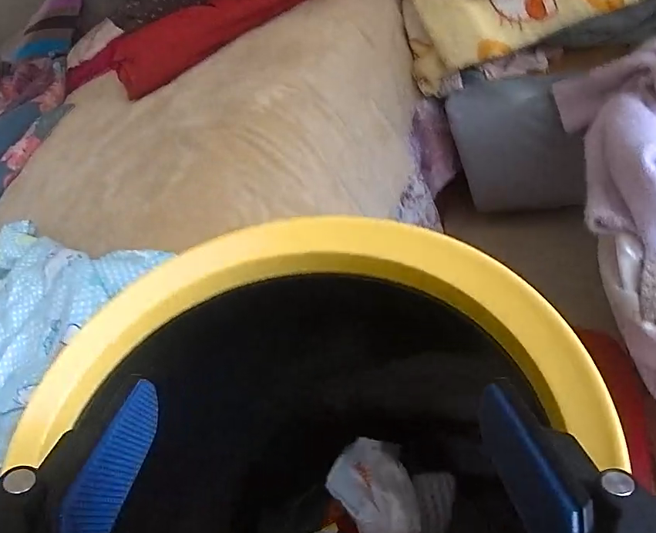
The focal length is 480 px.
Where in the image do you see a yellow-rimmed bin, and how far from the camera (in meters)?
[323, 248], 0.229 meters

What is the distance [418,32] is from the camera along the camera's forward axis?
0.63 m

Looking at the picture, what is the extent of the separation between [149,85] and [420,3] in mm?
442

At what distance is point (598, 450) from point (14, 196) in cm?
99.2

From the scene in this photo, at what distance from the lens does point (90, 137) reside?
729 millimetres

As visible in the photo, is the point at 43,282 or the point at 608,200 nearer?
the point at 608,200

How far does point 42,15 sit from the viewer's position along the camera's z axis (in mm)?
1269

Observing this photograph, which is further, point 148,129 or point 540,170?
point 540,170

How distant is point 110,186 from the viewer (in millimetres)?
513

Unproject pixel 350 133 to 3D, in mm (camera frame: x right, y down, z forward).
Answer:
(26, -152, 524)

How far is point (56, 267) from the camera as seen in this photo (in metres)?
0.39

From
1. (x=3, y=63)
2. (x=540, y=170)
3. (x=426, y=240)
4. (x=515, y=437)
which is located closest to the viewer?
(x=515, y=437)

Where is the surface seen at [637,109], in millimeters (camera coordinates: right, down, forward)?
(265, -133, 326)

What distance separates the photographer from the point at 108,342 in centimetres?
23.2

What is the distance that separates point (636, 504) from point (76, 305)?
1.154 feet

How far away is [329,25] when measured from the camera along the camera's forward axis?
56.2 cm

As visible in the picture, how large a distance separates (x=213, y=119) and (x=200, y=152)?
0.210 ft

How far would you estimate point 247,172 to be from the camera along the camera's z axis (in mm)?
418
